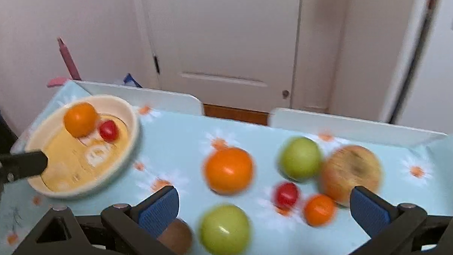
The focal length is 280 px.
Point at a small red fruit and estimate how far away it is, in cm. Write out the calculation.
Location: (286, 194)
Edge pixels: (281, 208), (290, 182)
Apparent size = √((290 − 281)² + (208 − 182)²) = 28 px
True size ≈ 3.2 cm
Depth = focal length × true size / apparent size = 280 × 3.2 / 28 = 32.0 cm
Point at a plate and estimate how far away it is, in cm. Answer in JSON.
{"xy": [113, 106], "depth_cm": 41.0}
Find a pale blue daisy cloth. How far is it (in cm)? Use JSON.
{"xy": [426, 175], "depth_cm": 34.6}
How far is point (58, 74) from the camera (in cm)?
84.0
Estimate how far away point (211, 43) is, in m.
1.335
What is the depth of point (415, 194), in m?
0.327
